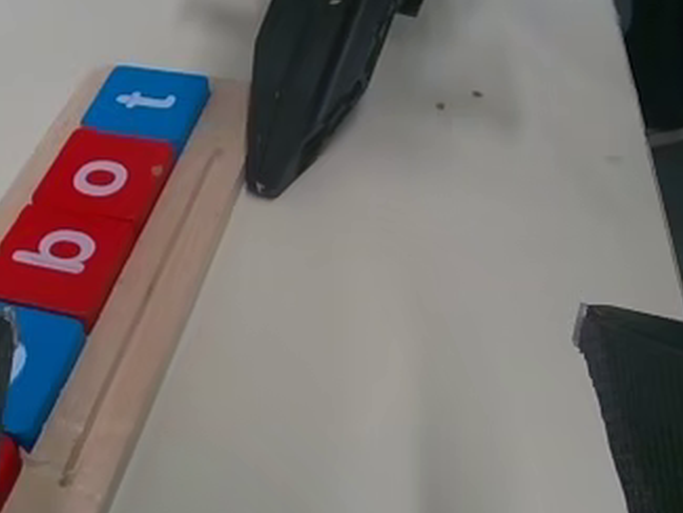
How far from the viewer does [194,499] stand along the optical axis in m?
0.18

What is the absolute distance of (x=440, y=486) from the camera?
7.39 inches

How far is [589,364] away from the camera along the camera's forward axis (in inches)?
4.20

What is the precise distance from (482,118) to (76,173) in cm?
13.0

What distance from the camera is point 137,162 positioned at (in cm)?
23.0

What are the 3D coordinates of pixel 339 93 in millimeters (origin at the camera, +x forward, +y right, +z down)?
(235, -1, -46)

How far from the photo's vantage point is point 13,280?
0.650 feet

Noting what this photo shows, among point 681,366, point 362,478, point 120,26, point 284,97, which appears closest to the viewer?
point 681,366

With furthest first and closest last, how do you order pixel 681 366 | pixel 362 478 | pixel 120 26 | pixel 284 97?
1. pixel 120 26
2. pixel 284 97
3. pixel 362 478
4. pixel 681 366

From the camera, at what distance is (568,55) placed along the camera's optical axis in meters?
0.30

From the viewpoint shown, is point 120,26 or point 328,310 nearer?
point 328,310

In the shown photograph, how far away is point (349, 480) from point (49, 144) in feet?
0.46

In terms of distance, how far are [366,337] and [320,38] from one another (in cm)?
8.5

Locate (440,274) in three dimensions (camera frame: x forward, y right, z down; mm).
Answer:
(228, 26, 5)

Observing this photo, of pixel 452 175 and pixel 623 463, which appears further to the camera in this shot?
pixel 452 175

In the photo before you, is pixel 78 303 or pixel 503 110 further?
pixel 503 110

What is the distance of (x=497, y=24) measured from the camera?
308 mm

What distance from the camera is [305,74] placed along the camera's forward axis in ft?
0.76

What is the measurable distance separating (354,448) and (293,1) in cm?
12.5

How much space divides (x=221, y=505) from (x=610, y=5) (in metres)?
0.24

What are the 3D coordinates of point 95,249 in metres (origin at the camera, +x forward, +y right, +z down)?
(0.207, -0.064, -0.002)

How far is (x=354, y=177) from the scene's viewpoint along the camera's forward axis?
249mm

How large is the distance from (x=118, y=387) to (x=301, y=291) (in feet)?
0.18
